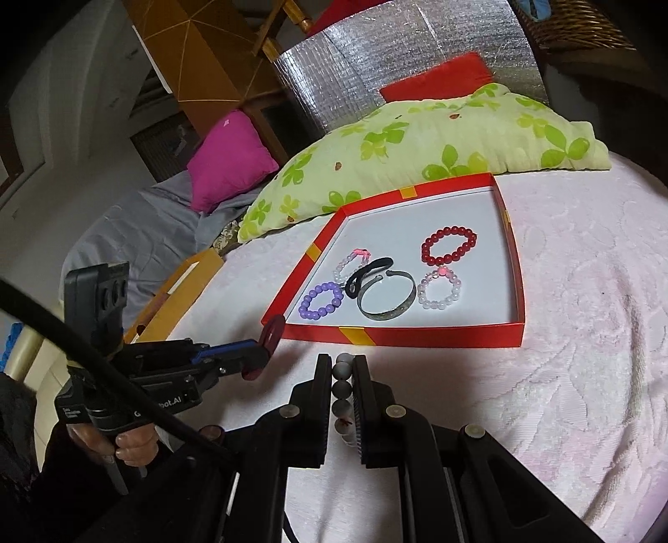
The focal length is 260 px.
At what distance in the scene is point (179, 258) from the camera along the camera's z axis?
2.474 feet

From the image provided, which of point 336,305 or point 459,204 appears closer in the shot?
point 336,305

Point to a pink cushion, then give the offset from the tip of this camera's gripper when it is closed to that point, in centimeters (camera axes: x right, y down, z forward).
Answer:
(229,158), offset (-40.1, -53.3, 65.6)

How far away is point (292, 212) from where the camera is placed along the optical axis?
1.839 feet

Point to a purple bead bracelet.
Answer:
(320, 300)

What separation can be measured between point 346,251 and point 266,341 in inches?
7.98

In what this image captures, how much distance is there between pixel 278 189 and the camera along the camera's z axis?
58.3cm

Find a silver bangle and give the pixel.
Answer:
(388, 301)

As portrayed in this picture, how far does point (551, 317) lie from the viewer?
15.5cm

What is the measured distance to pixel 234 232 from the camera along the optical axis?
0.710 metres

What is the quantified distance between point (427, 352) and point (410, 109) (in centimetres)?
61.4

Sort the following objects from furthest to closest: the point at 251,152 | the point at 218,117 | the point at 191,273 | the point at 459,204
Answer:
the point at 218,117
the point at 251,152
the point at 191,273
the point at 459,204

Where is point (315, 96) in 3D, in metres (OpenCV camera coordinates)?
(-0.101, -0.842, 0.852)

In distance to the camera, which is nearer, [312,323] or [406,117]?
[312,323]

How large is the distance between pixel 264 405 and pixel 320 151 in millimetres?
524

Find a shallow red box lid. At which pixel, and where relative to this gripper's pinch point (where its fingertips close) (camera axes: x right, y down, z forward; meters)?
(439, 336), offset (0.074, -0.005, 0.051)

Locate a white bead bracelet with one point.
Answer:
(340, 388)

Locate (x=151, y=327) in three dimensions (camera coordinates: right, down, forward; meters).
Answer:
(-0.442, 0.077, 0.484)

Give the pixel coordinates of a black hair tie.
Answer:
[368,275]

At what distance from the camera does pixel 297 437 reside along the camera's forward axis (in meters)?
0.073

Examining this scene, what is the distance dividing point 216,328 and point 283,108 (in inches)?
40.13

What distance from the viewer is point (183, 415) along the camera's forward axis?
0.289m

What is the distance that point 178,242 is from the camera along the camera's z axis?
0.768 meters
